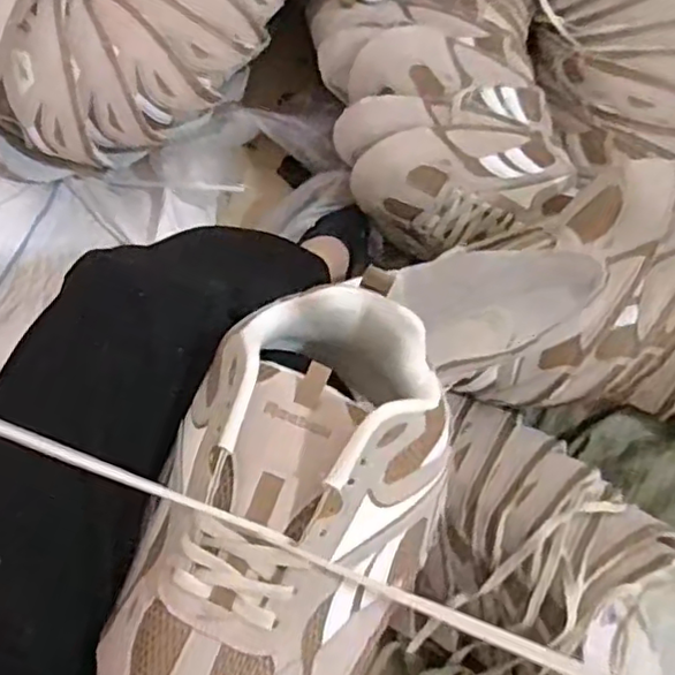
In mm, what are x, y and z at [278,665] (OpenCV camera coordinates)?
(-30, 147, 316)

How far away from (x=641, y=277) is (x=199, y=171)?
0.411 m

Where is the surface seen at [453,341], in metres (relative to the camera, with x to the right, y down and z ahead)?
(0.083, 0.004, 0.603)

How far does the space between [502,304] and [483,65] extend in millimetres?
267

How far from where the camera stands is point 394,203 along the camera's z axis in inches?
28.15

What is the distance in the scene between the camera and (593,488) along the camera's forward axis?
0.644 m

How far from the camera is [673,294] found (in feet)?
2.136

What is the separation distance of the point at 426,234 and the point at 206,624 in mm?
508

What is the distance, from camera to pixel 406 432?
343 millimetres

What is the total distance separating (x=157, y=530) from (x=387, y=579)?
4.60 inches

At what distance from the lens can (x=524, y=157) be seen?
0.712 metres

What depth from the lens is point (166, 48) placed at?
0.622 m

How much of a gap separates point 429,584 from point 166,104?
19.41 inches

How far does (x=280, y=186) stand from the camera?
2.664ft

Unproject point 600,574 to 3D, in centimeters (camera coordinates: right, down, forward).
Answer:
(18.9, 18.2, 60.0)

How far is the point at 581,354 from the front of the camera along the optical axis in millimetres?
630

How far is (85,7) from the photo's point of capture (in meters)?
0.625

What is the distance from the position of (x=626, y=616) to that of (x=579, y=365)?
0.222m
